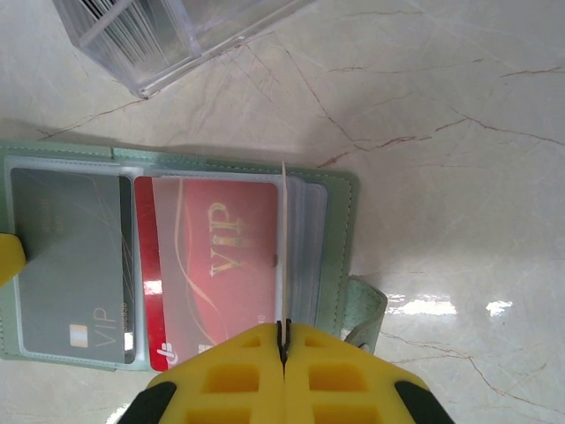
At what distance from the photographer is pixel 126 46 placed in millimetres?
105

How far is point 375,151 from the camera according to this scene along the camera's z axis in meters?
0.12

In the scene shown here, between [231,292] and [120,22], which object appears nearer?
[120,22]

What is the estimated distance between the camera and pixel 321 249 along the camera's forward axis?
5.11 inches

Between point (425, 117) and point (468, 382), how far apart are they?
10.0 cm

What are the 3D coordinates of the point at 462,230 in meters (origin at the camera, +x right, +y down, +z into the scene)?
(0.063, 0.006, 0.119)

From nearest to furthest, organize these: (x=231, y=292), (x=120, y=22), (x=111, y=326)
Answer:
(x=120, y=22) < (x=231, y=292) < (x=111, y=326)

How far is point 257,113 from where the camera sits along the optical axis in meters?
0.13

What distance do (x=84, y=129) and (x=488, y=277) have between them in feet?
0.56

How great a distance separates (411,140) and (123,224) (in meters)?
0.12

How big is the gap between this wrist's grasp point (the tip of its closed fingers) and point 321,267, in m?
0.04

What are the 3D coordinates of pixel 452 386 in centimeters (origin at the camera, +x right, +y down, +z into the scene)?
(6.7, 6.7, 13.2)

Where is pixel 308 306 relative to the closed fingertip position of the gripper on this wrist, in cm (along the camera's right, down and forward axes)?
(1.0, 0.1, 4.1)

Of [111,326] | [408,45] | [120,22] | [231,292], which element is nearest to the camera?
[120,22]

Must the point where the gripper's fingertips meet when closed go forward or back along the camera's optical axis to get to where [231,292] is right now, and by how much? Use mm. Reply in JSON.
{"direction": "forward", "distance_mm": 40}

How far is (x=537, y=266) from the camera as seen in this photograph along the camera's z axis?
0.378ft

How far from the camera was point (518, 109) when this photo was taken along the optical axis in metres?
0.11

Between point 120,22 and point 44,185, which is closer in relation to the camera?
point 120,22

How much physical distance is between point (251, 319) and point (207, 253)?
3.1 cm

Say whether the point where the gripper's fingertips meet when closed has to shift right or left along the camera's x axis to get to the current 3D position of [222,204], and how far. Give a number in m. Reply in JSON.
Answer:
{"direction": "left", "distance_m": 0.022}

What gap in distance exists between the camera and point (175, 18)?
0.13 metres

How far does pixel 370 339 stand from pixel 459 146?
74 millimetres

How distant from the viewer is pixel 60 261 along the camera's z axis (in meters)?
0.15

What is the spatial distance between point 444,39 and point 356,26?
0.03 meters

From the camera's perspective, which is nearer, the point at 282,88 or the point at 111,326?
the point at 282,88

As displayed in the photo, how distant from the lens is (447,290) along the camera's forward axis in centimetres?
12.5

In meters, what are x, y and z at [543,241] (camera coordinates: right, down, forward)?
(0.087, 0.009, 0.113)
